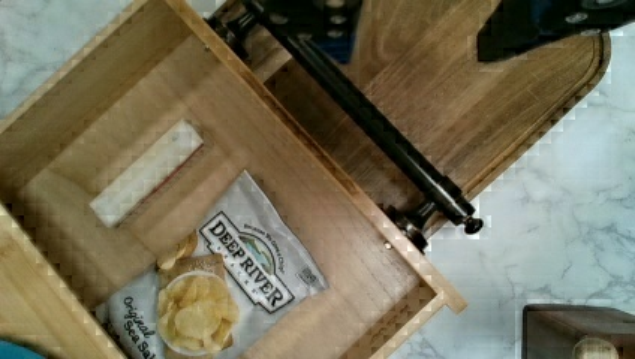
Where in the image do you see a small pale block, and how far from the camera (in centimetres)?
(146, 175), 41.6 centimeters
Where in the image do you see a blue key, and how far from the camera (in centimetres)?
not in frame
